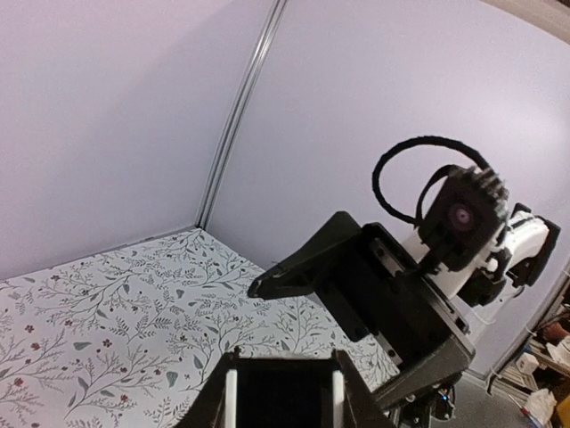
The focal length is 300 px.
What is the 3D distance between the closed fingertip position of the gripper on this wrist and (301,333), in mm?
600

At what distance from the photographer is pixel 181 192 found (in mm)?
831

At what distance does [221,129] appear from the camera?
0.86 m

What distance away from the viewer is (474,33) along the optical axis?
1.851 feet

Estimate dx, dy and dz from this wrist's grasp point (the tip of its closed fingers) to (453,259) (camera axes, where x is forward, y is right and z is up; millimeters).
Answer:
(52, 92, 25)

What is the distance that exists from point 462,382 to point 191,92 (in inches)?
40.41

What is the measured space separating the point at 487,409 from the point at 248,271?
753 millimetres

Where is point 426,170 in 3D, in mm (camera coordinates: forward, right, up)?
(680, 348, 96)

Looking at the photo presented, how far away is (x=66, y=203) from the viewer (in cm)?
50.5

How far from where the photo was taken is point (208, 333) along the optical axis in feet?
1.79

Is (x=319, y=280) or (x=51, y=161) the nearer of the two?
(x=319, y=280)

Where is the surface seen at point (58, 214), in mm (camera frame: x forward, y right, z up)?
(495, -449, -8)

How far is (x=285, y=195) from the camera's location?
0.85 meters

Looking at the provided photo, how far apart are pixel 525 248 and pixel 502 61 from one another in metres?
0.52

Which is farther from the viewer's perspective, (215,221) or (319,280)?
(215,221)

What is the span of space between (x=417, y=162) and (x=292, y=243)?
407 mm

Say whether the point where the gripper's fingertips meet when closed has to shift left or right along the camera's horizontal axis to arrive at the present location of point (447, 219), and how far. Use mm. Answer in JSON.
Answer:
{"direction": "right", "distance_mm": 86}

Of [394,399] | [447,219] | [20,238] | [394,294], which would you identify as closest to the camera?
[394,399]

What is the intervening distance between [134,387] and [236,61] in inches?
31.00

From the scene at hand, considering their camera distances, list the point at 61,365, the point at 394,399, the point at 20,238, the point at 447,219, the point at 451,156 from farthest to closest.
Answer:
the point at 451,156, the point at 20,238, the point at 61,365, the point at 447,219, the point at 394,399

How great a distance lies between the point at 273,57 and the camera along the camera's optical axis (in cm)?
80.4

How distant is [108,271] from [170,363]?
0.26 m

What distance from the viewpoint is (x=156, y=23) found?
0.49 meters

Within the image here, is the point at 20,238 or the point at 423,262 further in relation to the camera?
the point at 20,238

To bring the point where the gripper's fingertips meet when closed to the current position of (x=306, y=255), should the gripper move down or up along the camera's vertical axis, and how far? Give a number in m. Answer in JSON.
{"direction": "up", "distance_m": 0.027}

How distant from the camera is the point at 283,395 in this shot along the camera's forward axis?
0.213 feet

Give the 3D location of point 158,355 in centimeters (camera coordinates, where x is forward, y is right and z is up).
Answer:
(44.7, -21.0, -24.6)
